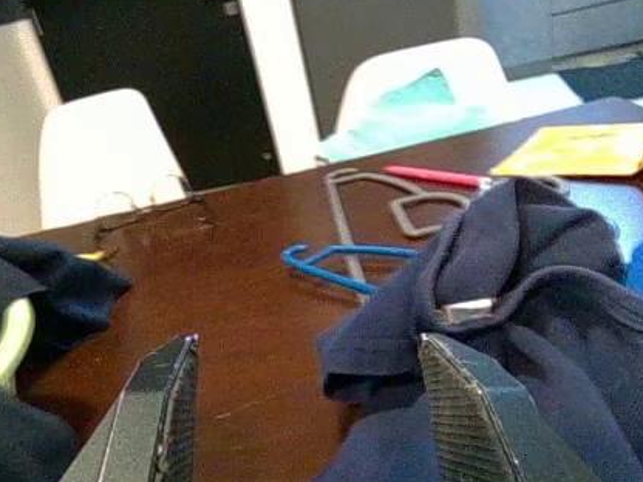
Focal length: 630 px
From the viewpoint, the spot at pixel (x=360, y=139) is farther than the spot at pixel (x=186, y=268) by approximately 399 mm.
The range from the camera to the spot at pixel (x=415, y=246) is 532 mm.
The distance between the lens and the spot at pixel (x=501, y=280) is 302 mm.
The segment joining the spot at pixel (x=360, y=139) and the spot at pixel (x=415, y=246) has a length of 492 mm.
